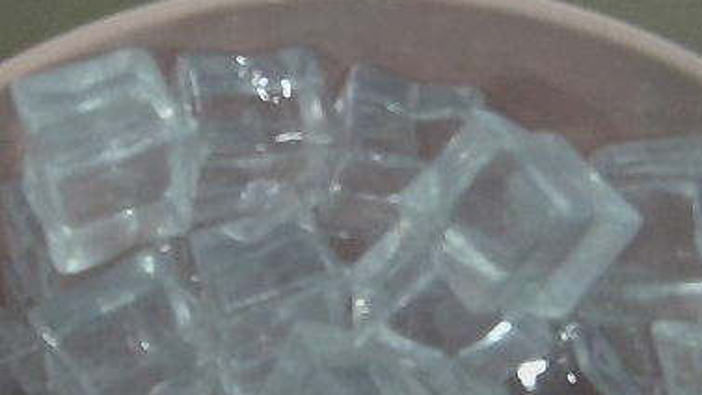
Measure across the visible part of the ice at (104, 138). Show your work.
Real size: about 3.3 cm
Edge pixels: (83, 62), (135, 247)
Size in the image = sqrt((135 - 83)^2 + (247 - 62)^2) = 192 px
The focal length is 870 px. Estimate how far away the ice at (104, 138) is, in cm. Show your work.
Depth = focal length * real size / size in the image = 870 * 3.3 / 192 = 15.0 cm
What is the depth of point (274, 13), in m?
0.134
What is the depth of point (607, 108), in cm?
14.5
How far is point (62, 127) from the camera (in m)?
0.136
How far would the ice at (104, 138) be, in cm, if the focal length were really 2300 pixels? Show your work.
Depth = focal length * real size / size in the image = 2300 * 3.3 / 192 = 39.5 cm
